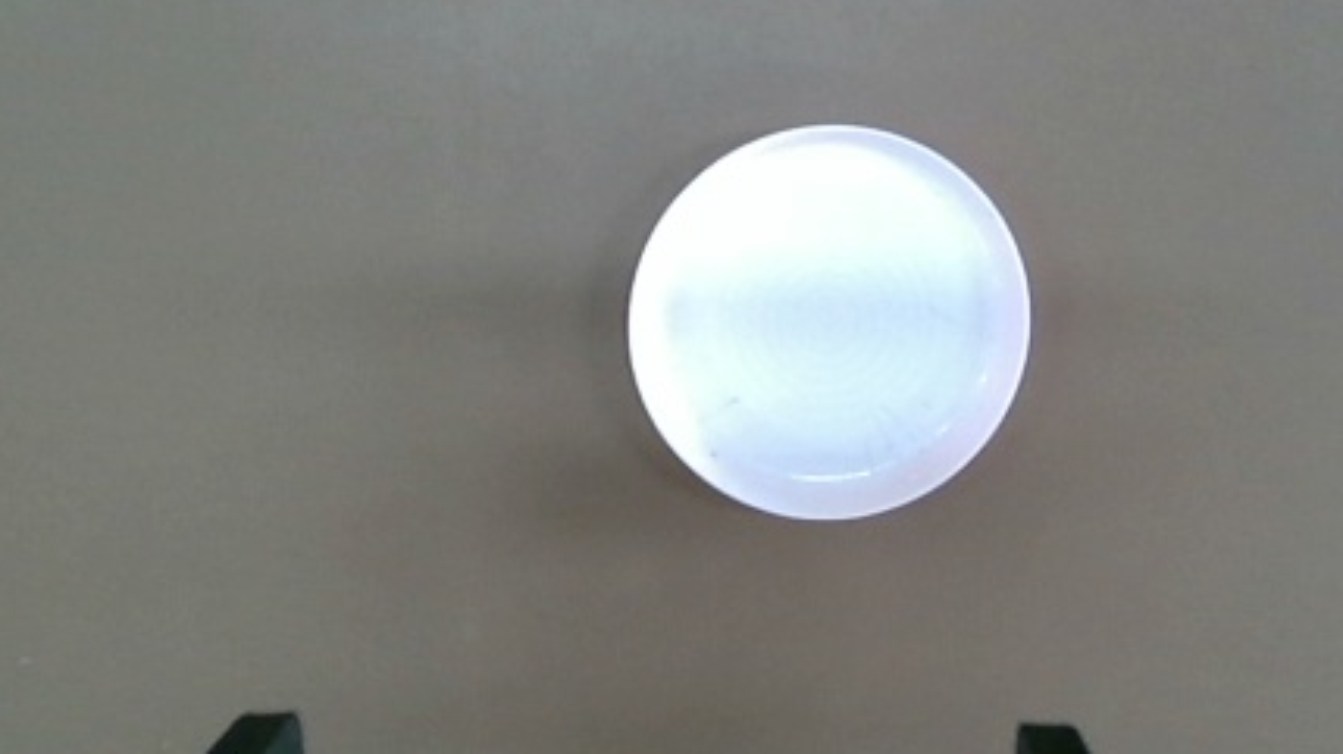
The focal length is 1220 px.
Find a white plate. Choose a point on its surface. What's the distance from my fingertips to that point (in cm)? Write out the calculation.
Where the fingertips would meet: pixel (670, 753), depth ≈ 16.4 cm
White plate: pixel (828, 326), depth ≈ 57.3 cm
Forward = object depth - fingertip depth = 57.3 - 16.4 = 40.9 cm
Right of the fingertips ≈ 4.7 cm
Down from the fingertips ≈ -5.3 cm
Distance = sqrt(forward^2 + right^2 + down^2) = sqrt(40.9^2 + 4.7^2 + (-5.3)^2) = 41.5 cm
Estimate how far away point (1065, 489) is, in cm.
59.7
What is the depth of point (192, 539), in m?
0.58
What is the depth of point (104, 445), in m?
0.57
